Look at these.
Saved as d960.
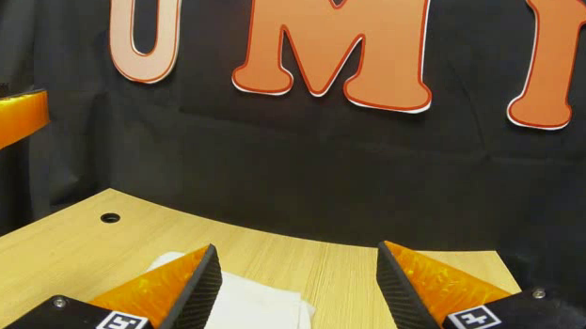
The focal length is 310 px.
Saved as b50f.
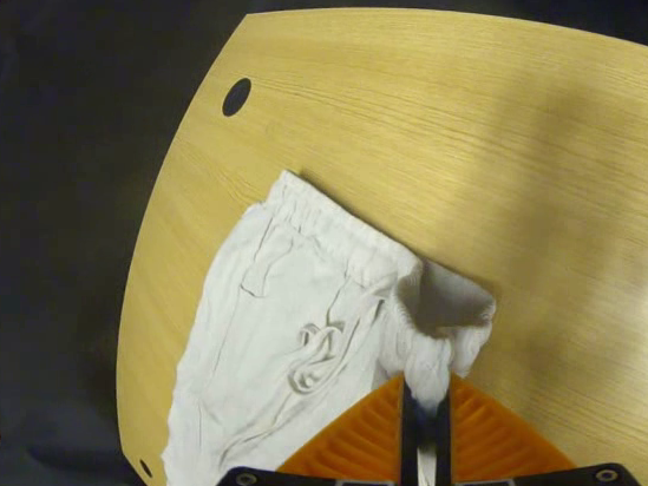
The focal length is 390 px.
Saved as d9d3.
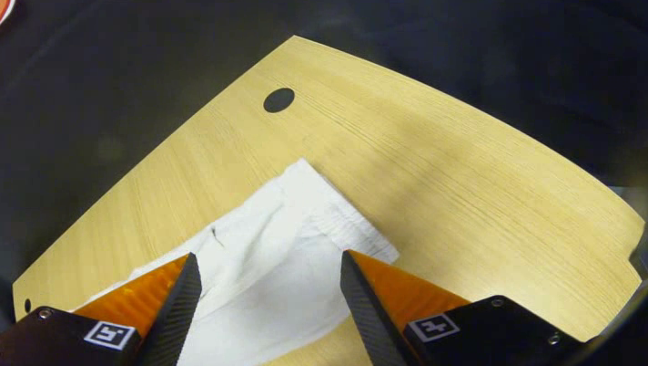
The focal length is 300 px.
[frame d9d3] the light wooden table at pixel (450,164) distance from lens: 30.3 cm
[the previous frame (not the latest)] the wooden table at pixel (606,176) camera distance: 16.7 cm
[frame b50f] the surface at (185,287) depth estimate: 43.5 cm
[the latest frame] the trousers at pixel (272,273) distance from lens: 28.1 cm
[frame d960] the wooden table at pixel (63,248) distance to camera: 46.1 cm
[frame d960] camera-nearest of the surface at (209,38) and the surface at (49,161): the surface at (209,38)
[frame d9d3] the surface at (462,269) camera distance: 23.9 cm
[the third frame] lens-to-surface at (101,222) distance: 41.4 cm
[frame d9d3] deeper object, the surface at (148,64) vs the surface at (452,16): the surface at (452,16)
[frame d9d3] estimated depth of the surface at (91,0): 18.0 cm
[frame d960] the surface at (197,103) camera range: 55.1 cm
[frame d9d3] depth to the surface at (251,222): 31.9 cm
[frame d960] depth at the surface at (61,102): 68.1 cm
